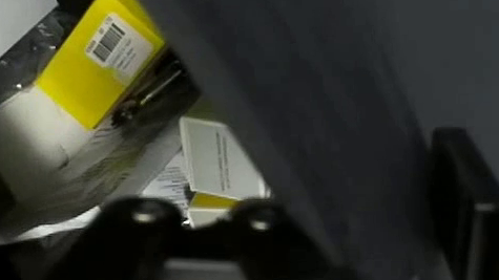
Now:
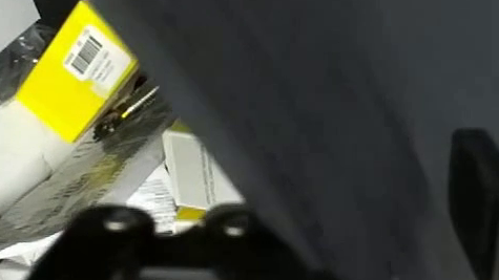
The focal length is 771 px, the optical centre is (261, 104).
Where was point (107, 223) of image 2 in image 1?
on the gripper
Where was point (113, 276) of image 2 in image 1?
on the gripper
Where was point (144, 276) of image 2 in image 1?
on the gripper
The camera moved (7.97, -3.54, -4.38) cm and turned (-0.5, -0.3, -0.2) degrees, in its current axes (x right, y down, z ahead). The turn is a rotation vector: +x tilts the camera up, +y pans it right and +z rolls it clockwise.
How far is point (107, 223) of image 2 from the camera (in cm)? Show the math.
Same point in image 1: it moves with the camera, so can't triangulate
Depth by eye ≈ 12.1 cm
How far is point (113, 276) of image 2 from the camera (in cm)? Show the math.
Same point in image 1: it moves with the camera, so can't triangulate
Depth by eye ≈ 10.9 cm
